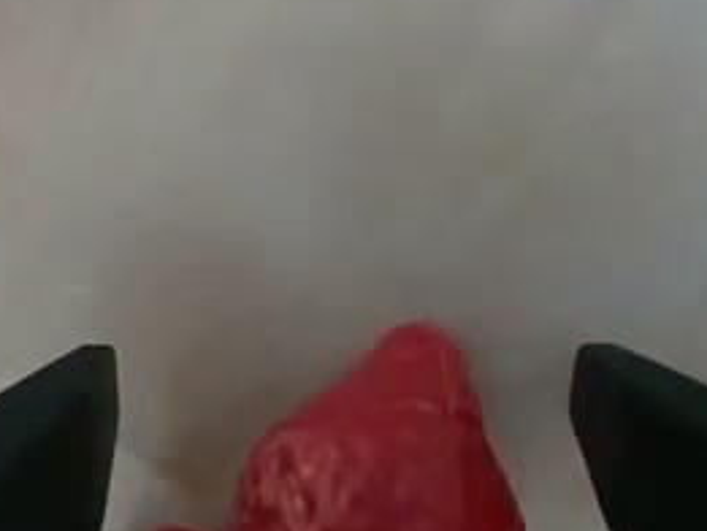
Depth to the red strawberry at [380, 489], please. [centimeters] About 9.9 cm.
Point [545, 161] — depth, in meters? It's 0.112 m away.
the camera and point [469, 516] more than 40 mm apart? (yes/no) yes
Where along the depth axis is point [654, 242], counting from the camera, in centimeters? Roughly 11.2 cm from the viewpoint.
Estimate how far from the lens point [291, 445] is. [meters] 0.102 m from the camera.
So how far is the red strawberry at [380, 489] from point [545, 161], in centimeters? About 4.5 cm apart.
